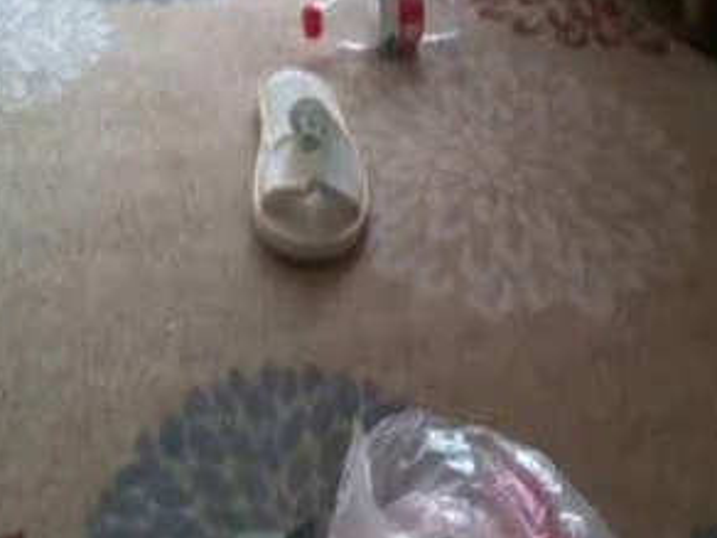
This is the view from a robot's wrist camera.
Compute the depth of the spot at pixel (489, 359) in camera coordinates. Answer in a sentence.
I'd estimate 24.7 inches.

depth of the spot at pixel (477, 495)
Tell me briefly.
About 13.7 inches from the camera.

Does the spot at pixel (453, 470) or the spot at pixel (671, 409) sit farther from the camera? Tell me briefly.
The spot at pixel (671, 409), I'd say.

